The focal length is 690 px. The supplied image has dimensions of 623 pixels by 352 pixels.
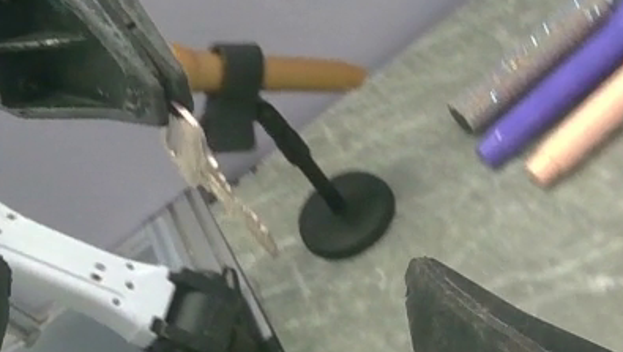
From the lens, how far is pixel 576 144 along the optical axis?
657 mm

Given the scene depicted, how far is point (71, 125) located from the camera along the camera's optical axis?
31.18 inches

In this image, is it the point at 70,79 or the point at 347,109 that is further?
the point at 347,109

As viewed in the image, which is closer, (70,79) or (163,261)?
(70,79)

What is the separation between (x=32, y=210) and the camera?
0.829 meters

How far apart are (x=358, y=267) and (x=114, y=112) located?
530mm

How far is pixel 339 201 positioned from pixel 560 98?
0.238 m

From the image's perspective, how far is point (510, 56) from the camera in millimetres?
751

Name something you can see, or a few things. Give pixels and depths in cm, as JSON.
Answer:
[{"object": "small silver key", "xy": [201, 164], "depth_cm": 19.3}]

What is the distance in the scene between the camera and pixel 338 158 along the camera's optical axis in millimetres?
824

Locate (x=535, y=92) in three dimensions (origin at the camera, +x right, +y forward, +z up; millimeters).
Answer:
(219, 708, 83)

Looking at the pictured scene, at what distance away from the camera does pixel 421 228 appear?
2.325 ft

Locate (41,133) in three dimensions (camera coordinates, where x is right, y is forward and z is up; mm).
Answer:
(-320, 780, 51)

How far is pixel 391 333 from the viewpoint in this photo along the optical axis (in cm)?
65.0

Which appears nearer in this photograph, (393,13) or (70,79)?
(70,79)

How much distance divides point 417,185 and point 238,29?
0.913 feet

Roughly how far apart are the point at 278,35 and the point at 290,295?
319 millimetres

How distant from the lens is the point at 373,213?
0.730 m
